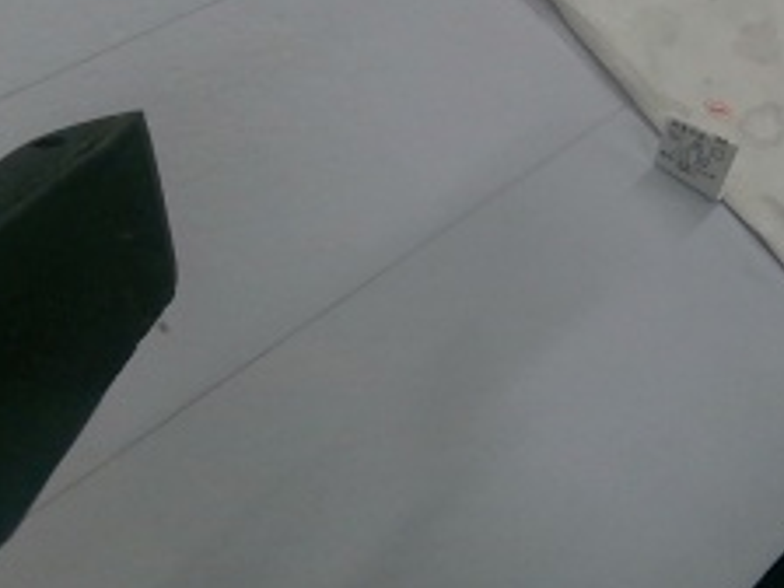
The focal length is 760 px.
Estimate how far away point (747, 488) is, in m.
0.174
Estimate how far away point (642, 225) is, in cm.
20.1
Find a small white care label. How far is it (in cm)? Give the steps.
Position in the image: (698, 152)
Edge pixels: (662, 145), (726, 172)
Apparent span = √((726 - 662)² + (172 - 145)²) = 69 px
True span ≈ 1.8 cm
Distance = focal length · true span / apparent span = 760 · 1.8 / 69 = 19.8 cm
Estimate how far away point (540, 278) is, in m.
0.190
